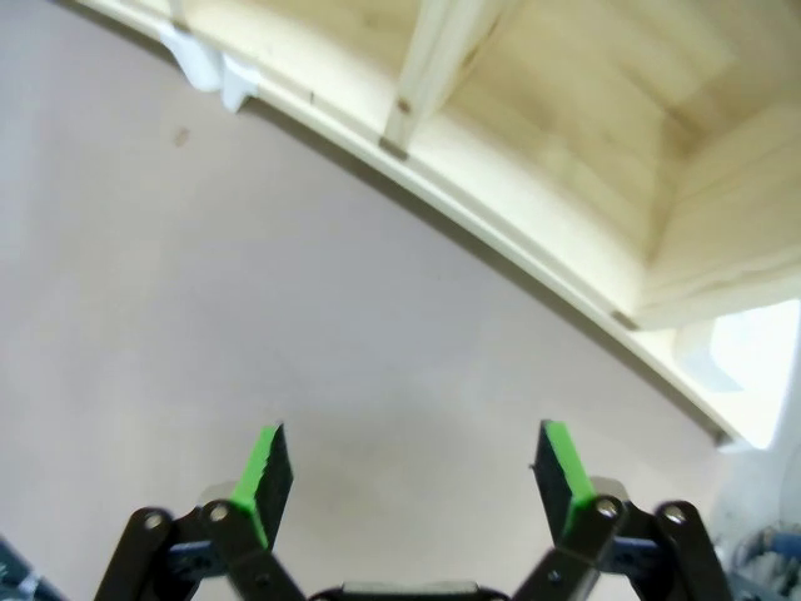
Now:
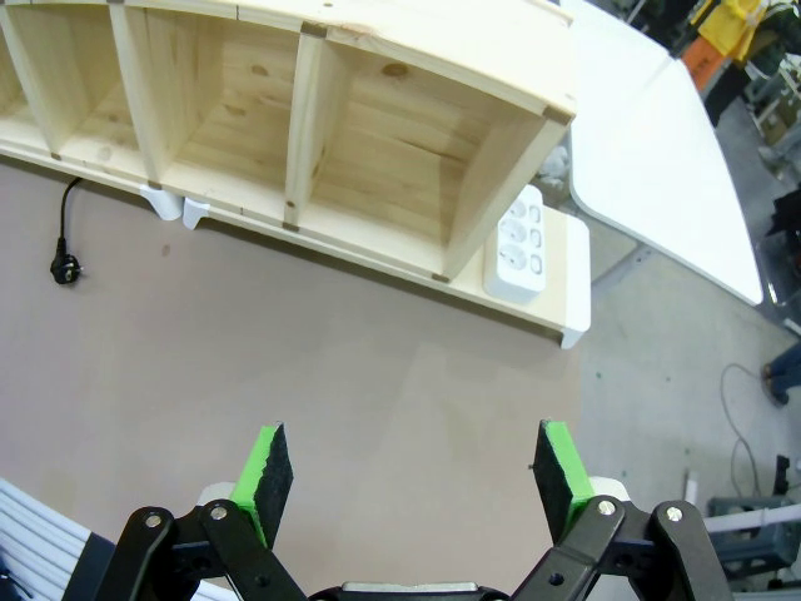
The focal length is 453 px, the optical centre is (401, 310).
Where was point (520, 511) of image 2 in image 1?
out of view
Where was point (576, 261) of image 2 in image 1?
[781, 337]
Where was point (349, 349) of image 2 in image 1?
[433, 387]
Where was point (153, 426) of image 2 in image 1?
[90, 422]
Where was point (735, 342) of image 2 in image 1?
out of view
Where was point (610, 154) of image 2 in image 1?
out of view
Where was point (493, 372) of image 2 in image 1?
[629, 471]
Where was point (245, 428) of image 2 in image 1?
[226, 472]
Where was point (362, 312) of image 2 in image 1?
[473, 327]
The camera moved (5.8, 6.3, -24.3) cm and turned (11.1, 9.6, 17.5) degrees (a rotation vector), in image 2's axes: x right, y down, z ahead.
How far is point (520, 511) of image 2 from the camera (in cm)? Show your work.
Match in image 1: out of view, so can't triangulate
Depth: about 50.8 cm
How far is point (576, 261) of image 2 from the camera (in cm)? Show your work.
Match in image 1: (781, 337)
Lens distortion: too large to triangulate
Depth: about 63.1 cm
